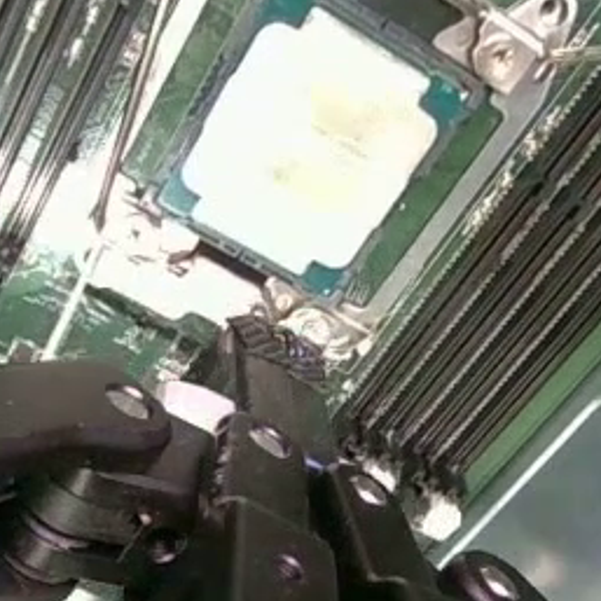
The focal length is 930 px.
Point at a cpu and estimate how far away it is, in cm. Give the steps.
Location: (312, 129)
Opposite edges: (246, 244), (373, 45)
Span in the image = √((373 - 246)² + (244 - 45)²) = 236 px
True span ≈ 4.8 cm
Depth = focal length · true span / span in the image = 930 · 4.8 / 236 = 18.9 cm
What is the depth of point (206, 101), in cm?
19.2
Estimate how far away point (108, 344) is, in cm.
23.0
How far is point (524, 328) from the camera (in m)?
0.217
